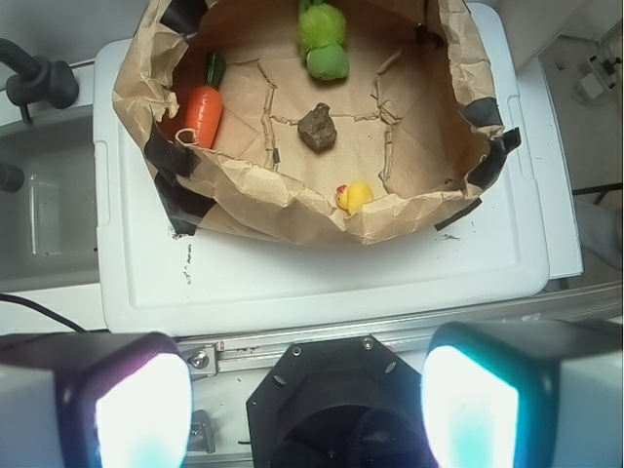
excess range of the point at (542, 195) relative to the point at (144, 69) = 0.083 m
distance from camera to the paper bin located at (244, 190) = 0.189 m
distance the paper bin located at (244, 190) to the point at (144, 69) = 0.109 m
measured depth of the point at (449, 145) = 0.280 m
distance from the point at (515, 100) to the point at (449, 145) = 0.091 m
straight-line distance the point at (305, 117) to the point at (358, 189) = 0.082 m
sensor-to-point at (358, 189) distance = 0.283 m
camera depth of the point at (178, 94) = 0.279 m
